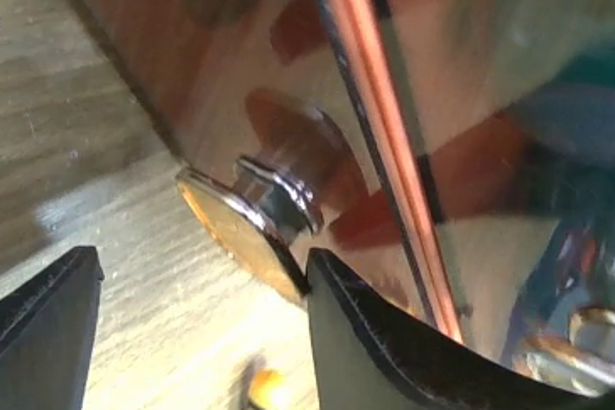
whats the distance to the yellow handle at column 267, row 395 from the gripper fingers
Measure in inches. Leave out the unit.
4.0
